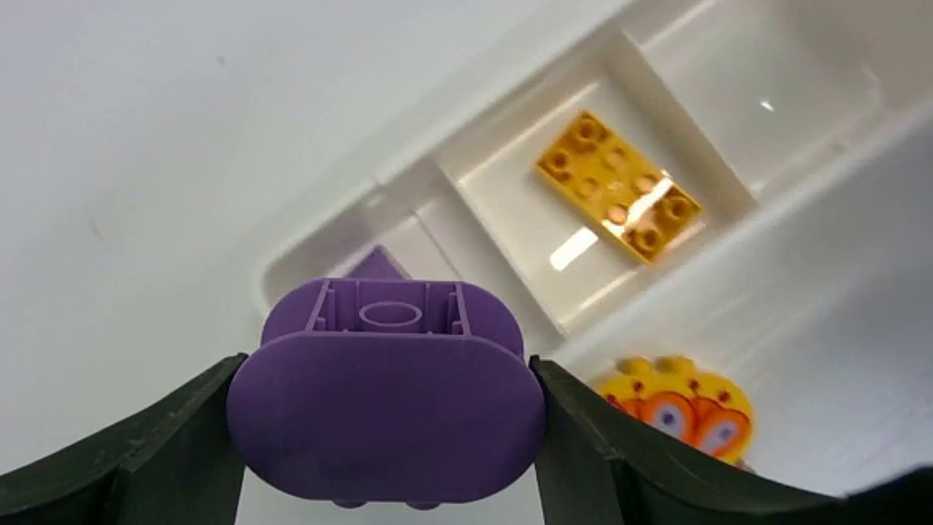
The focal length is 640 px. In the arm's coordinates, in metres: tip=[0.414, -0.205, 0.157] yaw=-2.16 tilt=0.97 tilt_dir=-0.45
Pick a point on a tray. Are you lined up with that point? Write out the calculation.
Tray: pixel (779, 64)
Where the gripper would land if lowered vertically: (390, 371)
Error right in the picture ≈ 0.135 m
Error up in the picture ≈ 0.122 m
Picture right, in the arm's axes = (cos(yaw), sin(yaw)) = (cos(-2.16), sin(-2.16)) = (-0.556, -0.831)
Picture up, in the arm's axes = (-sin(yaw), cos(yaw)) = (0.831, -0.556)
Move = error right * picture right + error up * picture up = 0.135 * (-0.556, -0.831) + 0.122 * (0.831, -0.556) = (0.026, -0.180) m
New position = tip + move = (0.414, -0.205) + (0.026, -0.180) = (0.440, -0.385) m
Length of the move = sqrt(0.026^2 + (-0.180)^2) = 0.182 m
Lined up (within 0.02 m)? 0.182 >= 0.02, so no
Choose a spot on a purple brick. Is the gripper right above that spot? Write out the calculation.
Purple brick: pixel (386, 413)
Where the gripper would land if lowered vertically: (390, 371)
Error right in the picture ≈ 0.005 m
Error up in the picture ≈ -0.007 m
Picture right, in the arm's axes = (cos(yaw), sin(yaw)) = (cos(-2.16), sin(-2.16)) = (-0.556, -0.831)
Picture up, in the arm's axes = (-sin(yaw), cos(yaw)) = (0.831, -0.556)
Move = error right * picture right + error up * picture up = 0.005 * (-0.556, -0.831) + (-0.007) * (0.831, -0.556) = (-0.009, 0.000) m
New position = tip + move = (0.414, -0.205) + (-0.009, 0.000) = (0.405, -0.205) m
Length of the move = sqrt((-0.009)^2 + 0.000^2) = 0.009 m
Lined up (within 0.02 m)? 0.009 < 0.02, so yes
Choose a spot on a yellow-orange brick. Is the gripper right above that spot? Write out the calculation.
Yellow-orange brick: pixel (620, 190)
Where the gripper would land if lowered vertically: (390, 371)
Error right in the picture ≈ 0.067 m
Error up in the picture ≈ 0.067 m
Picture right, in the arm's axes = (cos(yaw), sin(yaw)) = (cos(-2.16), sin(-2.16)) = (-0.556, -0.831)
Picture up, in the arm's axes = (-sin(yaw), cos(yaw)) = (0.831, -0.556)
Move = error right * picture right + error up * picture up = 0.067 * (-0.556, -0.831) + 0.067 * (0.831, -0.556) = (0.018, -0.093) m
New position = tip + move = (0.414, -0.205) + (0.018, -0.093) = (0.432, -0.298) m
Length of the move = sqrt(0.018^2 + (-0.093)^2) = 0.095 m
Lined up (within 0.02 m)? 0.095 >= 0.02, so no
